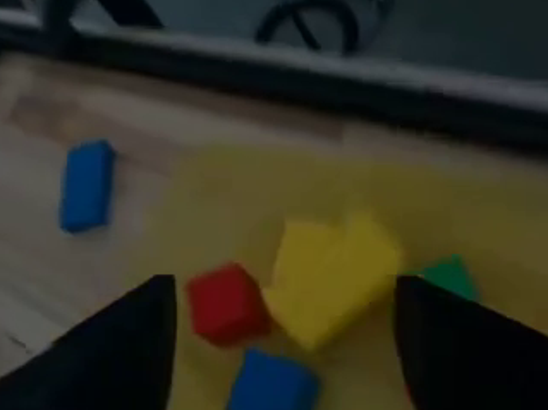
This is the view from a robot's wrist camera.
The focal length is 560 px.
Between the red block located at (229, 318) and the blue block located at (275, 388), the distance is 41 mm.
